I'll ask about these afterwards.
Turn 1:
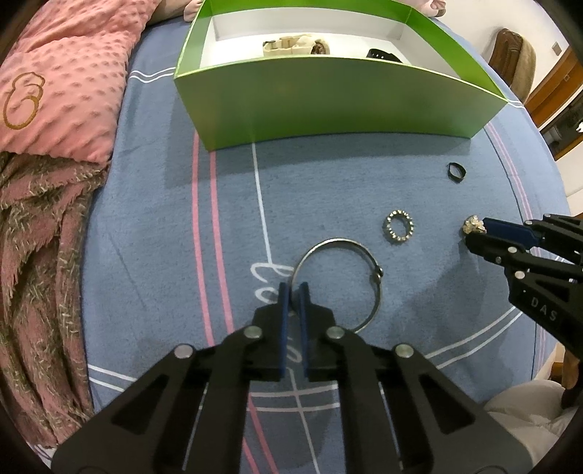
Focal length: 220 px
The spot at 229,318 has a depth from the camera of 12.4 centimetres.
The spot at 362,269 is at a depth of 13.6 centimetres.
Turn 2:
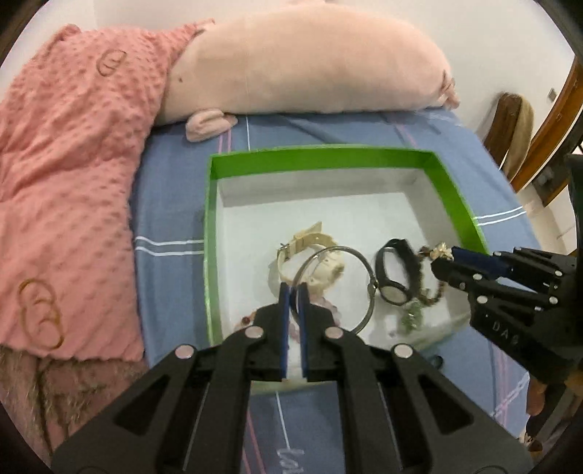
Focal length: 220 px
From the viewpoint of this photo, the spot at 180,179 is 27.8 centimetres away.
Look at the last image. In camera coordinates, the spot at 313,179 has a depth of 25.6 centimetres.
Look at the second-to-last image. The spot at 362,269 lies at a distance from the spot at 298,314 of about 4.9 centimetres.
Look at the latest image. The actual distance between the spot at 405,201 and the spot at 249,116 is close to 28.8 centimetres.
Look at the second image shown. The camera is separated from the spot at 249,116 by 34.7 centimetres.
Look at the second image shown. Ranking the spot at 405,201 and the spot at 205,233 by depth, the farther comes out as the spot at 405,201.
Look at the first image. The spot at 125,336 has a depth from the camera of 11.4 centimetres.
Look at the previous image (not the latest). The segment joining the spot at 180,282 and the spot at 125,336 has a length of 6.6 centimetres.
